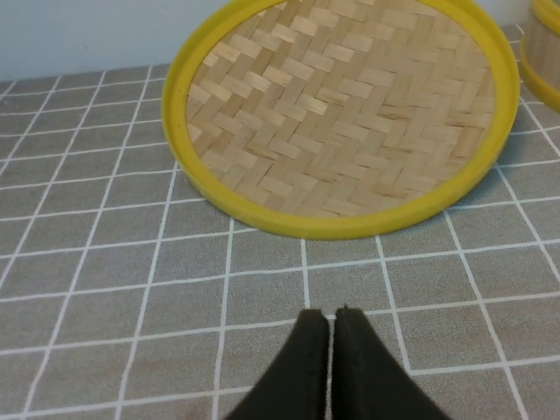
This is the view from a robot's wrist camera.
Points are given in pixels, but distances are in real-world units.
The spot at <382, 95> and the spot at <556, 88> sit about 139 millimeters from each other.
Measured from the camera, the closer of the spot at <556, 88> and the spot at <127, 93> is the spot at <556, 88>.
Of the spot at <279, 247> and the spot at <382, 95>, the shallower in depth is the spot at <279, 247>.
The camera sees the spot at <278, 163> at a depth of 376 millimeters.
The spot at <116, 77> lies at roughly 544 millimeters from the camera.
